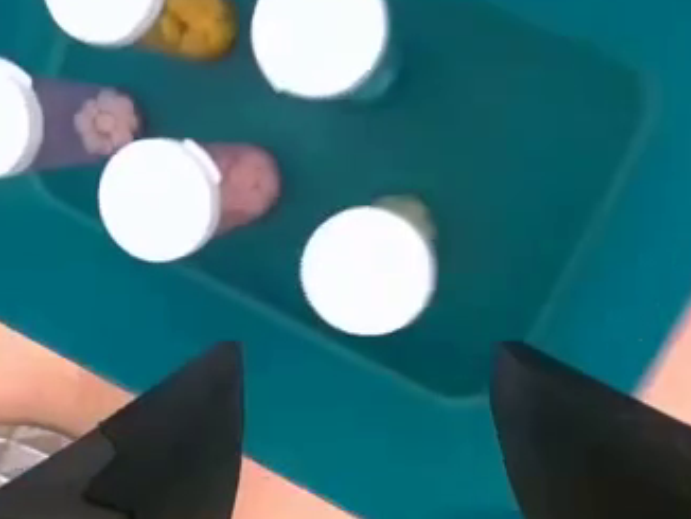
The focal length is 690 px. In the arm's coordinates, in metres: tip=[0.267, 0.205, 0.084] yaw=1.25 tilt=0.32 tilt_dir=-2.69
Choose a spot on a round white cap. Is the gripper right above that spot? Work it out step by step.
Round white cap: pixel (367, 272)
Going straight down, the gripper lands at: (392, 332)
Error right in the image ~ -0.005 m
Error up in the image ~ 0.012 m
Image right, in the arm's axes = (cos(yaw), sin(yaw)) = (cos(1.25), sin(1.25)) = (0.315, 0.949)
Image up, in the arm's axes = (-sin(yaw), cos(yaw)) = (-0.949, 0.315)
Move = error right * image right + error up * image up = -0.005 * (0.315, 0.949) + 0.012 * (-0.949, 0.315) = (-0.013, -0.001) m
Goal = tip + move = (0.267, 0.205) + (-0.013, -0.001) = (0.254, 0.204) m
Length of the move = sqrt((-0.013)**2 + (-0.001)**2) = 0.013 m
Lined up (within 0.02 m)? 0.013 < 0.02, so yes
